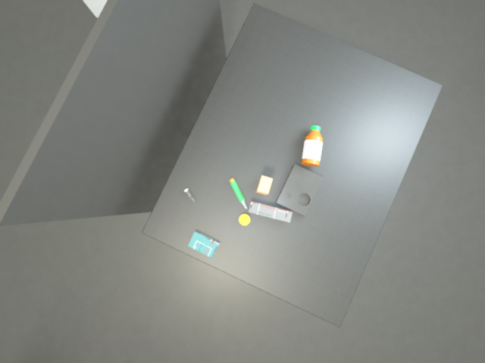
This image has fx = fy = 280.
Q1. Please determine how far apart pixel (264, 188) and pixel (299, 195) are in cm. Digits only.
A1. 16.6

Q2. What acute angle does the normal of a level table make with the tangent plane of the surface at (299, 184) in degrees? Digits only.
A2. 90

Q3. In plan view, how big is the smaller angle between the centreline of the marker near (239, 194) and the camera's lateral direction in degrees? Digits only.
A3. 62

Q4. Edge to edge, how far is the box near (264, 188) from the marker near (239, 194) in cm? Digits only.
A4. 4.5

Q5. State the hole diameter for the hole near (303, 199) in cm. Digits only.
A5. 4.2

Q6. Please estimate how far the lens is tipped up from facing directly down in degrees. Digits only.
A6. 5

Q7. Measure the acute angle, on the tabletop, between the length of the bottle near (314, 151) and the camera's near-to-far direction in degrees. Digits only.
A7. 13

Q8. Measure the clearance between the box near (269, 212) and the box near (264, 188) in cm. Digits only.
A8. 3.3

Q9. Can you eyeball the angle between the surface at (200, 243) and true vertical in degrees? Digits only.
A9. 74

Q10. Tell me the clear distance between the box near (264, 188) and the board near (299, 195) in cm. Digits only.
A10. 4.2

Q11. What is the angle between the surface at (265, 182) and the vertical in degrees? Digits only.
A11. 90

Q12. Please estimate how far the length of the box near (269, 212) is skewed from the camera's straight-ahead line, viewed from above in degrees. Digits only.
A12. 72

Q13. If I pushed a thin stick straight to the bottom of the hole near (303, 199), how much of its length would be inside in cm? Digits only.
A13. 1.2

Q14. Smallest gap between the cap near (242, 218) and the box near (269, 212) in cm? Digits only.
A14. 1.0

